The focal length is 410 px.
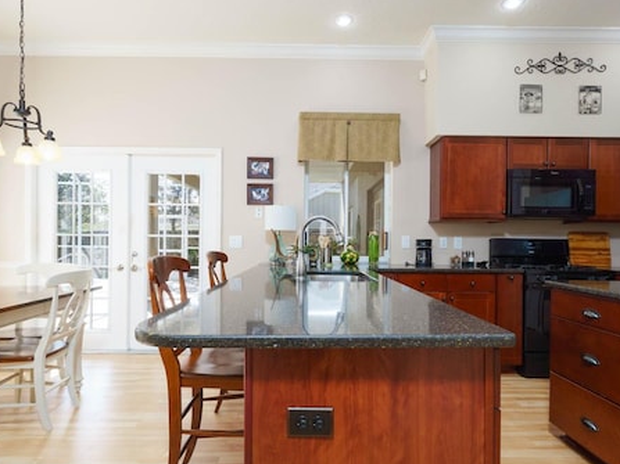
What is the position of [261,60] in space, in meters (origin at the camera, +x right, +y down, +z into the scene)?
(-0.46, -1.63, 3.98)

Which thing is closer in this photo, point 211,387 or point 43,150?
point 211,387

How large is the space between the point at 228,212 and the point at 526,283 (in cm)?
268

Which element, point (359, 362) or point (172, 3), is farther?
point (172, 3)

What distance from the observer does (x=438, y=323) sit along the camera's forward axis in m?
0.99

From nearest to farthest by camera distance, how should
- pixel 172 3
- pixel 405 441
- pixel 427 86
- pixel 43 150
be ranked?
pixel 405 441
pixel 43 150
pixel 172 3
pixel 427 86

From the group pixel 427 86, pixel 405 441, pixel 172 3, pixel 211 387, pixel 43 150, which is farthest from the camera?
pixel 427 86

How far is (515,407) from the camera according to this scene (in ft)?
8.77

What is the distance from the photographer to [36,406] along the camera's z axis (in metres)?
2.30

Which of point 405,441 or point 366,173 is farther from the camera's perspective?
point 366,173

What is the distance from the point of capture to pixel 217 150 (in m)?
3.95

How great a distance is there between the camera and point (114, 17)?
3477 mm

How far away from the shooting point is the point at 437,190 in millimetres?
3707

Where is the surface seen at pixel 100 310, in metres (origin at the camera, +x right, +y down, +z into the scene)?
(-2.01, 0.76, 3.97)

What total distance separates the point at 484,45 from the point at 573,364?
109 inches

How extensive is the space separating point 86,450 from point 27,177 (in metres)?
2.91

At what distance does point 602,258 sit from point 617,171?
0.81 m

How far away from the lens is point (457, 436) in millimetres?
981

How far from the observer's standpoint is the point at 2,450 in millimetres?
2091

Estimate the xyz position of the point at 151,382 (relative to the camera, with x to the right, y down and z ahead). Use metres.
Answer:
(-1.20, 1.15, 3.11)

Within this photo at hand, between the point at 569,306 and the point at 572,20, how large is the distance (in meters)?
2.67

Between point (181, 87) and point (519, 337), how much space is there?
3.73m

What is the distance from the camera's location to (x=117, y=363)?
3615 mm
